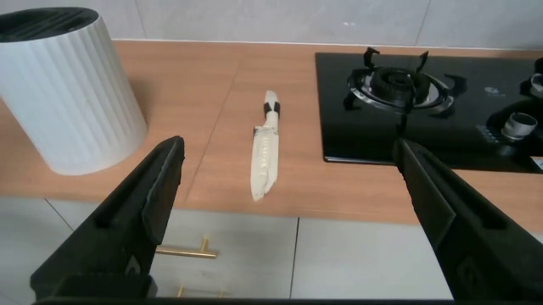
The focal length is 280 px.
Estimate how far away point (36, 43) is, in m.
0.287
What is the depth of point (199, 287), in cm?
59.0
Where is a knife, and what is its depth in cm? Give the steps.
Location: (265, 146)
Edges: (252, 145), (278, 146)
Apparent size = √((278 - 252)² + (146 - 145)²) = 26 px
Real size ≈ 4.1 cm
Depth = focal length × real size / apparent size = 280 × 4.1 / 26 = 44.2 cm
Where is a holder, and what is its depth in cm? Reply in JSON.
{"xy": [68, 85], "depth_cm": 32.5}
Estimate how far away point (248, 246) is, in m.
0.427
